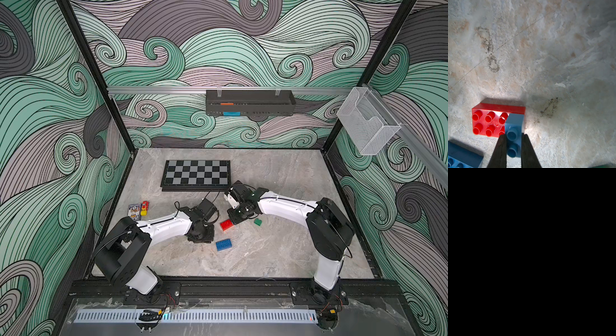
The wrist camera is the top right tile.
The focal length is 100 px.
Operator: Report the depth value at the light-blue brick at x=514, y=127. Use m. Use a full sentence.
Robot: Seen from the camera, the light-blue brick at x=514, y=127 lies at a depth of 0.088 m.
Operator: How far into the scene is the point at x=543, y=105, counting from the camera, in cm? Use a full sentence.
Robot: The point at x=543, y=105 has a depth from the camera of 12.3 cm.
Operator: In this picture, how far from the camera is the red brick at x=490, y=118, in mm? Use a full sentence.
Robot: The z-distance from the camera to the red brick at x=490, y=118 is 109 mm.
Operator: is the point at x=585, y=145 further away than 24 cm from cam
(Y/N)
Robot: N
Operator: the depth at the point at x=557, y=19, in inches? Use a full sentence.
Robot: The point at x=557, y=19 appears at a camera distance of 4.3 in.
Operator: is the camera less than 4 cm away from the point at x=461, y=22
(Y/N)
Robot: N
